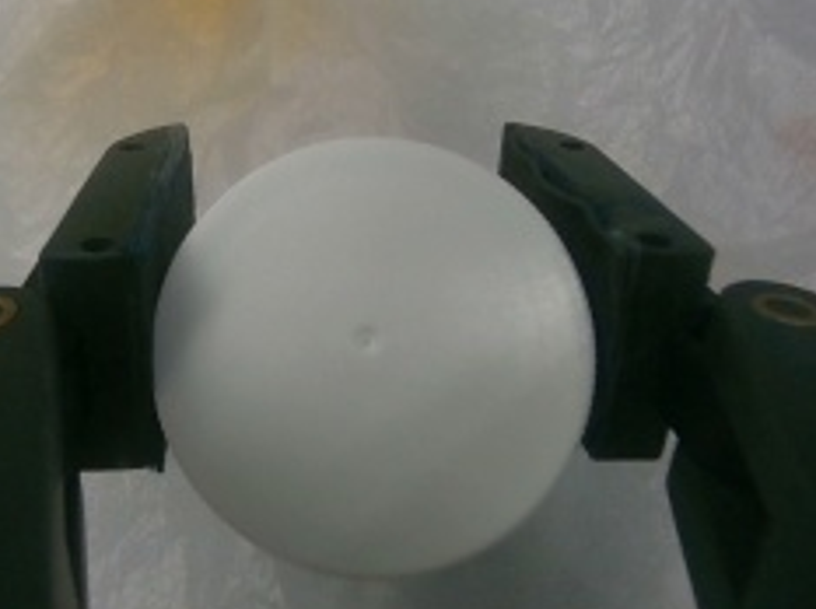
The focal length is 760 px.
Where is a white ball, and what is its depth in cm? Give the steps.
Location: (372, 330)
Endpoints: (155, 358), (590, 358)
Apparent size = 590 - 155 = 435 px
Physical size ≈ 4.7 cm
Depth = focal length × physical size / apparent size = 760 × 4.7 / 435 = 8.2 cm
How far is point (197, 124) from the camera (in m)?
0.175
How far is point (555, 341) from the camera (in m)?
0.080
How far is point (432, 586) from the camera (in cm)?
11.2
